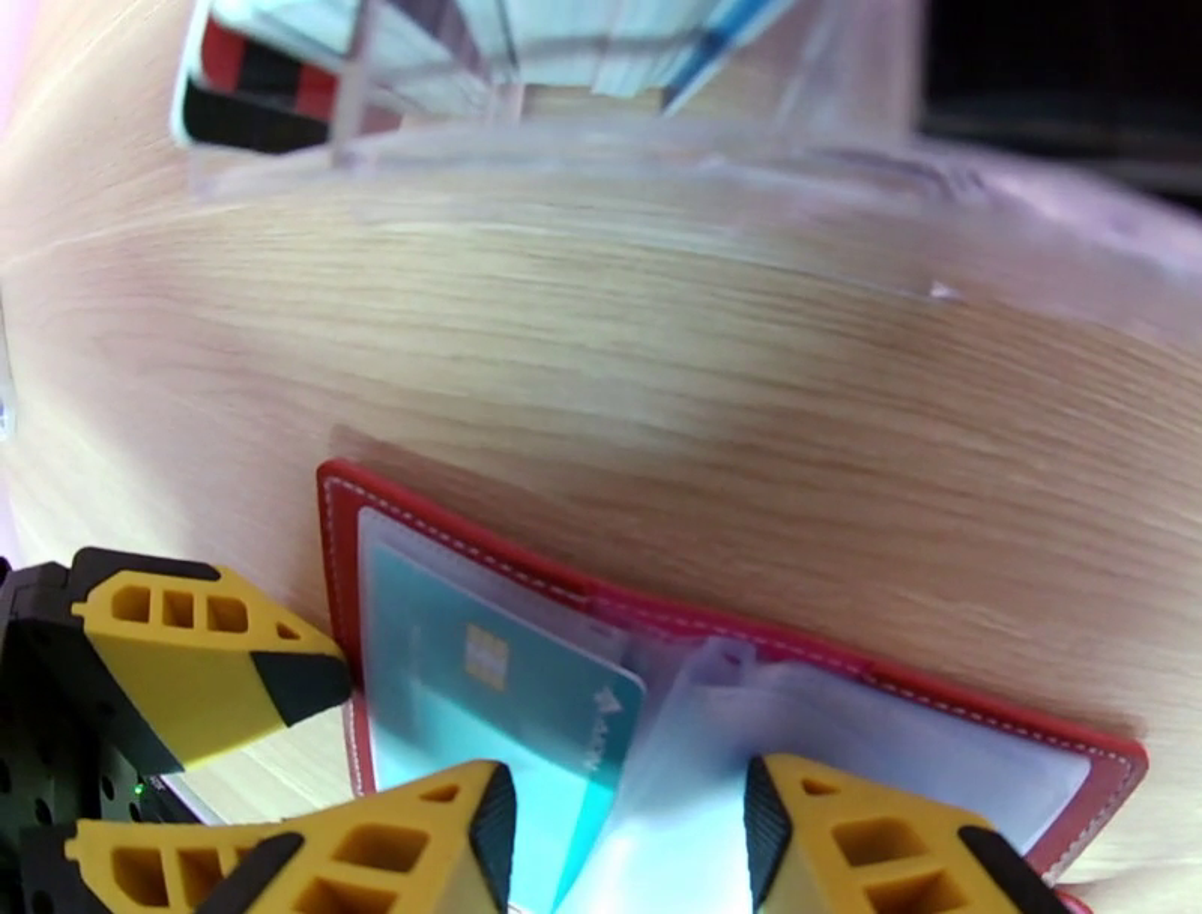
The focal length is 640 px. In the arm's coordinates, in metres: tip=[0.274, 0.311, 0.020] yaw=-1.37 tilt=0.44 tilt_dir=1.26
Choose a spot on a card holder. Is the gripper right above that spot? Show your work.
Card holder: pixel (1066, 773)
Spot straight below the gripper: (648, 766)
Gap right in the picture ≈ 0.071 m
Gap up in the picture ≈ 0.005 m
Picture right, in the arm's axes = (cos(yaw), sin(yaw)) = (cos(-1.37), sin(-1.37)) = (0.199, -0.980)
Picture up, in the arm's axes = (-sin(yaw), cos(yaw)) = (0.980, 0.199)
Move = gap right * picture right + gap up * picture up = 0.071 * (0.199, -0.980) + 0.005 * (0.980, 0.199) = (0.019, -0.069) m
New position = tip + move = (0.274, 0.311) + (0.019, -0.069) = (0.293, 0.242) m
Length of the move = sqrt(0.019^2 + (-0.069)^2) = 0.072 m
Lined up (within 0.02 m)? 0.072 >= 0.02, so no
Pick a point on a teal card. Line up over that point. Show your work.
Teal card: pixel (465, 683)
Spot straight below the gripper: (648, 766)
Gap right in the picture ≈ -0.035 m
Gap up in the picture ≈ 0.007 m
Picture right, in the arm's axes = (cos(yaw), sin(yaw)) = (cos(-1.37), sin(-1.37)) = (0.199, -0.980)
Picture up, in the arm's axes = (-sin(yaw), cos(yaw)) = (0.980, 0.199)
Move = gap right * picture right + gap up * picture up = -0.035 * (0.199, -0.980) + 0.007 * (0.980, 0.199) = (0.000, 0.036) m
New position = tip + move = (0.274, 0.311) + (0.000, 0.036) = (0.274, 0.347) m
Length of the move = sqrt(0.000^2 + 0.036^2) = 0.036 m
Lined up to begin with (within 0.02 m)? 0.036 >= 0.02, so no
